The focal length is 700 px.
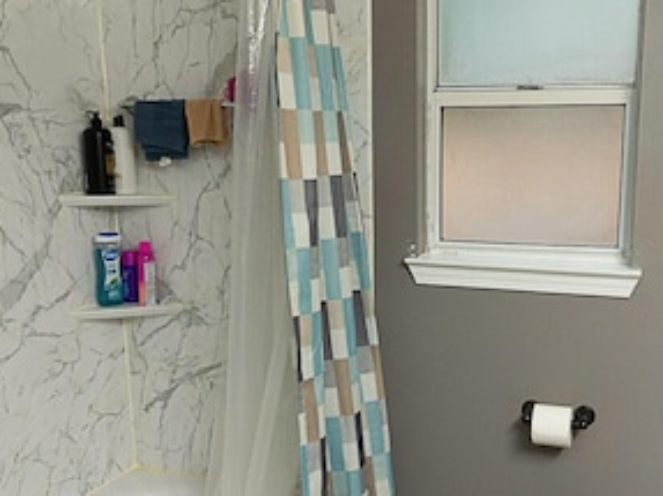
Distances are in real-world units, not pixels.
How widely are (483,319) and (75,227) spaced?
3.82ft

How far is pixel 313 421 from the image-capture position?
161cm

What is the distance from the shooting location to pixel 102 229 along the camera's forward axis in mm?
2174

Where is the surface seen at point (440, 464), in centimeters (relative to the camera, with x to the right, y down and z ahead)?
(31, 61, 191)

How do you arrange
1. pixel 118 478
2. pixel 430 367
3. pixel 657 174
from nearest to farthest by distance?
1. pixel 657 174
2. pixel 430 367
3. pixel 118 478

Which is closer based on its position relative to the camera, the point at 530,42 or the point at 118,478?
the point at 530,42

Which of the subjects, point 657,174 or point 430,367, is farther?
point 430,367

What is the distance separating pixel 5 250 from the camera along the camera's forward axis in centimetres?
189

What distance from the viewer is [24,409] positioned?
1939 millimetres

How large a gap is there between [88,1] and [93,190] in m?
0.52

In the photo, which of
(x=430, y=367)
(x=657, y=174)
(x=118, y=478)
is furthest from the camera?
(x=118, y=478)

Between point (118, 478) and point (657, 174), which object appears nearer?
point (657, 174)

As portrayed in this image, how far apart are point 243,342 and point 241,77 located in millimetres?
604

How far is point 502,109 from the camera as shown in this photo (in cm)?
182

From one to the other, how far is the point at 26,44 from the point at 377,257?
1.03 m

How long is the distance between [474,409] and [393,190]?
24.8 inches

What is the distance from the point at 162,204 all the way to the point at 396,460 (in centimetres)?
100

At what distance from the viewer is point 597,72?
1710 millimetres

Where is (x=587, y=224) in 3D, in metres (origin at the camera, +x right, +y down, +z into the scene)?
(0.68, -0.06, 1.77)

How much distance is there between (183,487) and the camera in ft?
7.09

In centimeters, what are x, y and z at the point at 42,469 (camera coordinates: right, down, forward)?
(-77, 61, 199)

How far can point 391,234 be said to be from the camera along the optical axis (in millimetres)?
1876

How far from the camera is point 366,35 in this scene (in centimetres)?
184
